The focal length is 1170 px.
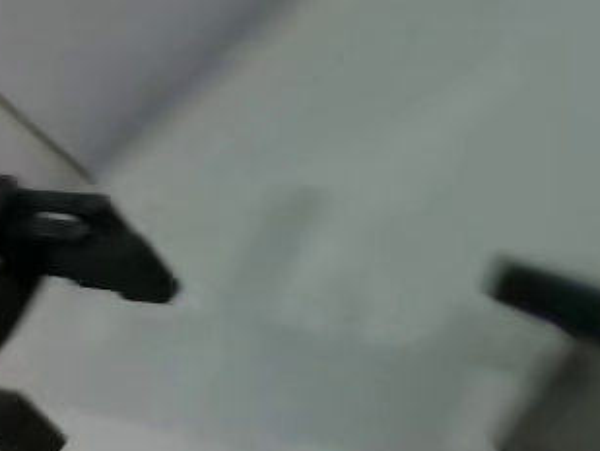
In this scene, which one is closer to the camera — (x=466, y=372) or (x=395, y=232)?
(x=466, y=372)

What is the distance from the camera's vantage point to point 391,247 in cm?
57.0

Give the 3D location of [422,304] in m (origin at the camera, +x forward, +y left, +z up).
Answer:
(0.533, -0.055, -0.036)

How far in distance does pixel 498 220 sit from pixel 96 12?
307 millimetres

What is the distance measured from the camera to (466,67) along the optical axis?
2.056 feet

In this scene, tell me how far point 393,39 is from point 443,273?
194 mm

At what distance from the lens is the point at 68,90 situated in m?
0.741

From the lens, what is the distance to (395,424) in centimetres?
49.6

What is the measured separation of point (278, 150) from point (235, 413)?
176 mm

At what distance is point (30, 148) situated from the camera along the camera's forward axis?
748 millimetres

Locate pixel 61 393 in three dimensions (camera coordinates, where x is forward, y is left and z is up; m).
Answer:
(0.652, 0.128, -0.091)

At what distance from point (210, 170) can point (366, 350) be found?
0.207 metres

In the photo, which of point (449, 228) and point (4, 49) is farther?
point (4, 49)

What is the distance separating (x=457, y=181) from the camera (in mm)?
573

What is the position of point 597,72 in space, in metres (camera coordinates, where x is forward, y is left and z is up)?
(0.564, -0.144, 0.075)

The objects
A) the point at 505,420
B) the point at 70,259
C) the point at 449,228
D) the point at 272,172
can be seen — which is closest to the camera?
the point at 70,259

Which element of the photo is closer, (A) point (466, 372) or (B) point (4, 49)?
(A) point (466, 372)

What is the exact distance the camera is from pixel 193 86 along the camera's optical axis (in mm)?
776

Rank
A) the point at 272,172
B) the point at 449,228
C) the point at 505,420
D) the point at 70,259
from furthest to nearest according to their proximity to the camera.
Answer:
the point at 272,172 → the point at 449,228 → the point at 505,420 → the point at 70,259

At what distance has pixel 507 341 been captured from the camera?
490 millimetres

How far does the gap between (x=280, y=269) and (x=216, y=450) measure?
103 mm

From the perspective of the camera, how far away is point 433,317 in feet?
1.718

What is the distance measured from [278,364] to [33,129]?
0.860 ft
